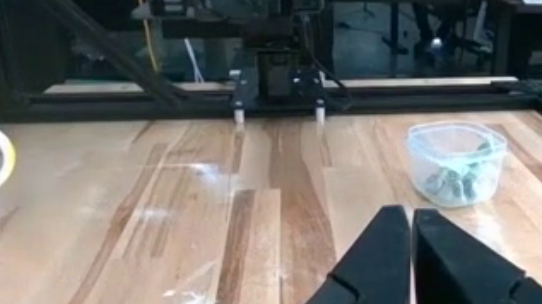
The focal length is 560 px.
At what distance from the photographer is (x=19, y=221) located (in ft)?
1.73

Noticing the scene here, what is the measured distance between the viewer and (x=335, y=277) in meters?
0.08

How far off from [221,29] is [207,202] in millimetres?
243

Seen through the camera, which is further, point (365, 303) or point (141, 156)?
point (141, 156)

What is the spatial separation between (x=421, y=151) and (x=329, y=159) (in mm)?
134

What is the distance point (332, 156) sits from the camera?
0.63 meters

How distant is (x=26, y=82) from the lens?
81.6cm

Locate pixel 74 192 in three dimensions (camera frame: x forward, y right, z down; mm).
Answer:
(577, -187, 38)

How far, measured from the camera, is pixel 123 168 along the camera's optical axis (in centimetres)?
62.5

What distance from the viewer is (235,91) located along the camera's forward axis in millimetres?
787

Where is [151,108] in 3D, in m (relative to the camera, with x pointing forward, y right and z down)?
(0.777, -0.155, -0.059)

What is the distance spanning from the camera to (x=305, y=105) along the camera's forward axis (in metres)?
0.76

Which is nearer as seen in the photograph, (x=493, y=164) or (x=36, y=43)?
(x=493, y=164)

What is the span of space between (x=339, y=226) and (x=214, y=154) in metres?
0.21

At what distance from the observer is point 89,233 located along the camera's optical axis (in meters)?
0.50

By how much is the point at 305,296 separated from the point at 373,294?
34.0 centimetres

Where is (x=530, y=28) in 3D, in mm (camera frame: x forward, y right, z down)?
(2482, 1247, -596)

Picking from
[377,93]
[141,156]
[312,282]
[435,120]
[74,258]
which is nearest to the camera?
[312,282]

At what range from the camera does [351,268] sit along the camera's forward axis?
78 millimetres

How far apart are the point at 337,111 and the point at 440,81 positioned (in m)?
0.20

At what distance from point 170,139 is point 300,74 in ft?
0.66

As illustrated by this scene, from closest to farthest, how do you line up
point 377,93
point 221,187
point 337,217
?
point 337,217 → point 221,187 → point 377,93

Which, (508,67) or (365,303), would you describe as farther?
(508,67)
